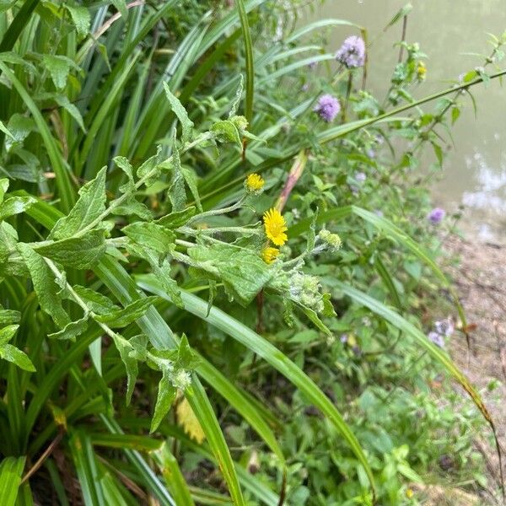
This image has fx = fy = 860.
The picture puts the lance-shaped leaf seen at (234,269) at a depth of 76.1 cm.
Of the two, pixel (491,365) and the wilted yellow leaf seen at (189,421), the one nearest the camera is the wilted yellow leaf seen at (189,421).
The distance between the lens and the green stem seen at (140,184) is 82.0 cm.
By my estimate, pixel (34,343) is 109.5 cm from the camera.
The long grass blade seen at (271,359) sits 102.7 cm from the camera.
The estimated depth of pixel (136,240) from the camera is 76.5 cm.
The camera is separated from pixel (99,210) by 79.1 cm.
